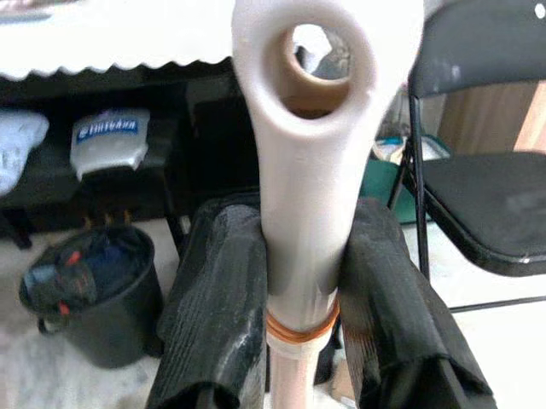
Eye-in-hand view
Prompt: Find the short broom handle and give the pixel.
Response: <307, 182>

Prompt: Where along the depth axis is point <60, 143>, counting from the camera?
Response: 84.4 cm

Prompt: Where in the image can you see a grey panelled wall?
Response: I can't spot any grey panelled wall.

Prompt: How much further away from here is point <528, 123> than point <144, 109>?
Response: 15.3 cm

